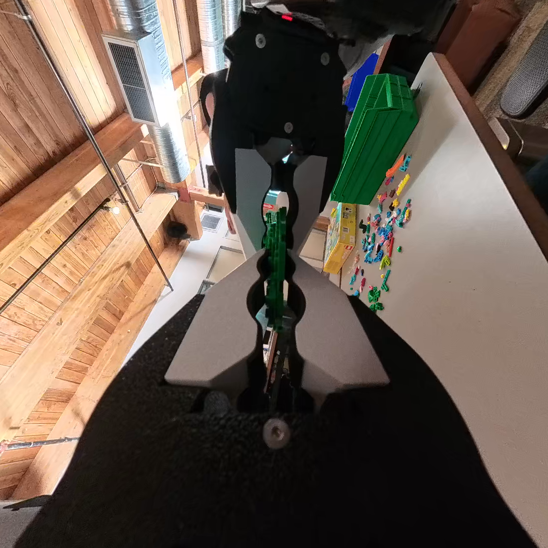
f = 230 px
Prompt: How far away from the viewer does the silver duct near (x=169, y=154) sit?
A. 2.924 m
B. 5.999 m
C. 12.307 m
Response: A. 2.924 m

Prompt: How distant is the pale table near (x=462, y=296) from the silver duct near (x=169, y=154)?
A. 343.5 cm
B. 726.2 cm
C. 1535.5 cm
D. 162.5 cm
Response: A. 343.5 cm

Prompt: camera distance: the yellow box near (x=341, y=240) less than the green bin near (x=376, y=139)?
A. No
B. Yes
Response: A. No

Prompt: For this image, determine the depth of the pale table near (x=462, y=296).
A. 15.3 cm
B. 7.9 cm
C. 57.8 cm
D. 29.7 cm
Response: D. 29.7 cm

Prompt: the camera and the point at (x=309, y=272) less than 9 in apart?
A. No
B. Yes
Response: B. Yes

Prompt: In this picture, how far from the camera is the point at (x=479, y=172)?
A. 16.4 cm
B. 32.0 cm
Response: B. 32.0 cm

